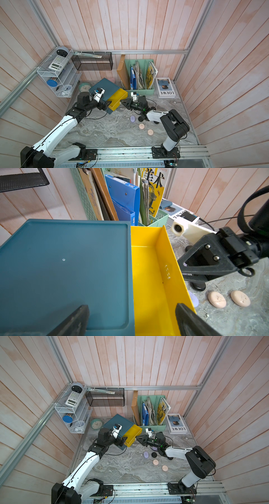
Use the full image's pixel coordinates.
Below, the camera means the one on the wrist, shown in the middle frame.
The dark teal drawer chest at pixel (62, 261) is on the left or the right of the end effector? left
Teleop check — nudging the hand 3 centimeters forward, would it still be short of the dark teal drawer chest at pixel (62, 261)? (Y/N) Y
